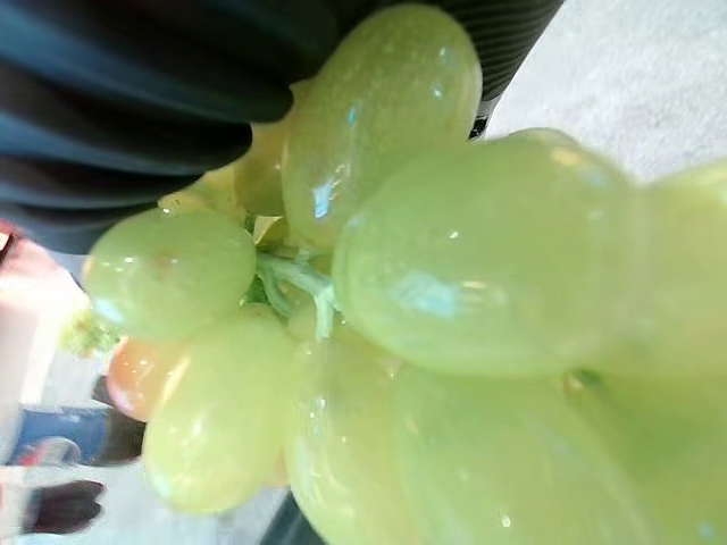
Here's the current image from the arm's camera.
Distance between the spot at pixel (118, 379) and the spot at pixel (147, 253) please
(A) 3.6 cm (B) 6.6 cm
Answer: A
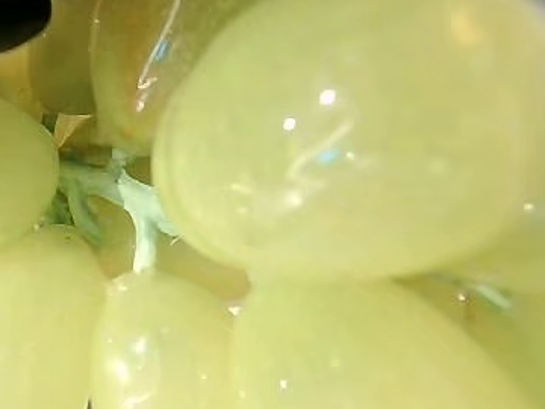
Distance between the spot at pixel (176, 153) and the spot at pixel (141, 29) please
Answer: 1.8 cm
